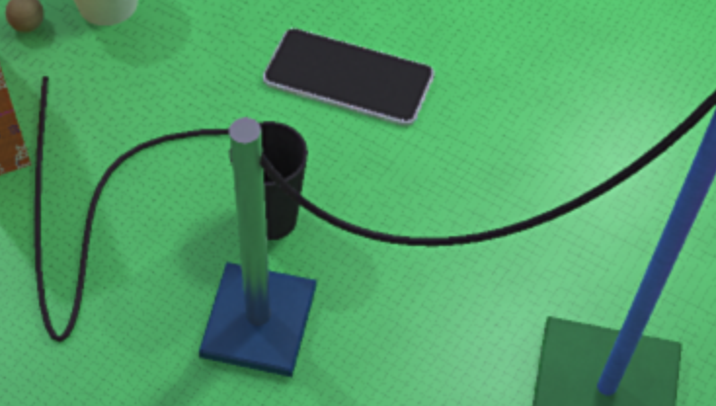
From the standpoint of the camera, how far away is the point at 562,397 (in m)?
1.13

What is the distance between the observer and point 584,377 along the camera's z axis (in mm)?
1140

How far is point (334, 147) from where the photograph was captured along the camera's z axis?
4.222 ft

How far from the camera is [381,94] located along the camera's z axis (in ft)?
4.31

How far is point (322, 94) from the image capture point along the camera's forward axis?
1.31m

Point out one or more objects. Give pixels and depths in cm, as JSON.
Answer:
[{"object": "phone", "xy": [350, 77], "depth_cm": 132.5}, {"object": "ball", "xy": [24, 12], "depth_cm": 132.8}]

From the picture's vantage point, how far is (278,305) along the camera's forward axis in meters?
1.17

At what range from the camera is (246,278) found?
1.09 metres

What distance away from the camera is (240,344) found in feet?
3.76
